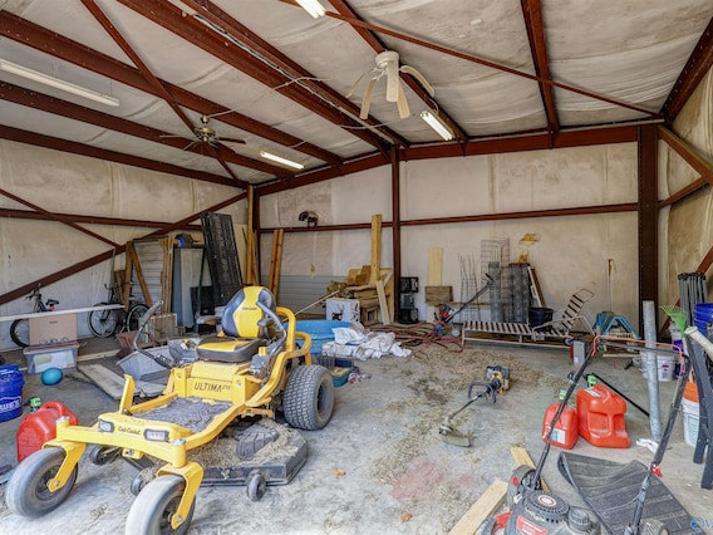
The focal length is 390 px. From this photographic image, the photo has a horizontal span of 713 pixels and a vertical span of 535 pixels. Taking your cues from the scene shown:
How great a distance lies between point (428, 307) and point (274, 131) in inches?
180

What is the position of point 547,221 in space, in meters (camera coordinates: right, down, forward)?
(3.44, -0.83, 7.15)

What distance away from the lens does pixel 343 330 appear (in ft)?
18.5

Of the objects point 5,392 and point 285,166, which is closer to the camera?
point 5,392

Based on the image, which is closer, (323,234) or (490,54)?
(490,54)

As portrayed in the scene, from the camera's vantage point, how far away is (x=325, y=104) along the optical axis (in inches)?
233

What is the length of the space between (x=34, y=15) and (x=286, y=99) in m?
2.88

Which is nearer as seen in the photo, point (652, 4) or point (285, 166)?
point (652, 4)

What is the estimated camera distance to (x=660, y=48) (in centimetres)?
417

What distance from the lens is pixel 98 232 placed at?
23.6ft

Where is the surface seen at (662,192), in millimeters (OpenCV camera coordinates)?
(4715, -1156, 6205)

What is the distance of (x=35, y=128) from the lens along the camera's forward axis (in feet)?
19.9

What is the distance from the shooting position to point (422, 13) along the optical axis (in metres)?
3.56

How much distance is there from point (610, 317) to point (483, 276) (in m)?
2.19

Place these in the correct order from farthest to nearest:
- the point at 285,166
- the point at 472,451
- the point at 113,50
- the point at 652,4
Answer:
the point at 285,166 → the point at 113,50 → the point at 652,4 → the point at 472,451

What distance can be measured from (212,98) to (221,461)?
4.92 m

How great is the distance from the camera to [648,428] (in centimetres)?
311

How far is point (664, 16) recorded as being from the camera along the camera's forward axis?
3.66m

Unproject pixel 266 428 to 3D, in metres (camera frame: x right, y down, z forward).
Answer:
(-0.59, 1.05, 2.50)

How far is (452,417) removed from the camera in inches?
125

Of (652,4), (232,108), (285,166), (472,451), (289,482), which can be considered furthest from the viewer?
(285,166)

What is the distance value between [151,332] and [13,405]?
7.28ft

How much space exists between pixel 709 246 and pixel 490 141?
13.0 ft
